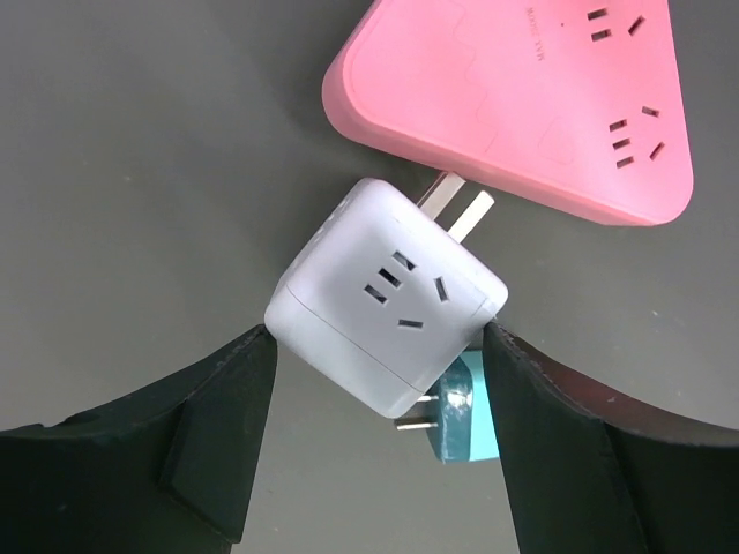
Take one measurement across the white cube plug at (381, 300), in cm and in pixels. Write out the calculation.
Physical size ≈ 5.6 cm
Endpoints: (321, 371), (443, 229)
Apparent size = √((443 - 321)² + (371 - 229)²) = 187 px
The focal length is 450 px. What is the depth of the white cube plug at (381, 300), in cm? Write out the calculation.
Depth = focal length · physical size / apparent size = 450 · 5.6 / 187 = 13.5 cm
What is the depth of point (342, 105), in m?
0.128
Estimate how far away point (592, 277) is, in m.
0.198
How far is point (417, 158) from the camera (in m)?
0.145
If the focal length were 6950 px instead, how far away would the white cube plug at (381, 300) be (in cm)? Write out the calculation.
Depth = focal length · physical size / apparent size = 6950 · 5.6 / 187 = 208.1 cm
